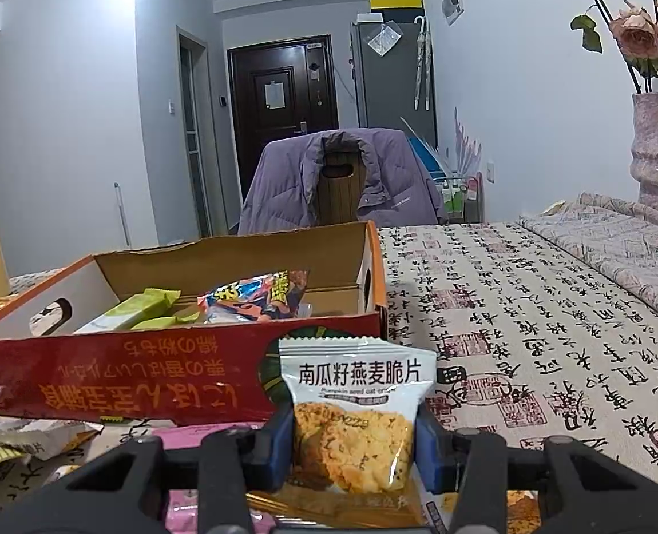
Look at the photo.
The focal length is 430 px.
estimated depth of the point at (318, 150): 1.200 m.
depth at the point at (235, 296): 0.323 m.
closer to viewer the point at (363, 506) vs the point at (185, 270): The point at (363, 506).
point-to-point distance the point at (127, 404)–the point at (371, 64): 3.040 m.
sensor-to-point at (127, 404) distance: 0.235 m.
the point at (133, 175) depth (from camera): 2.629 m.
distance camera to the point at (371, 64): 2.817 m.
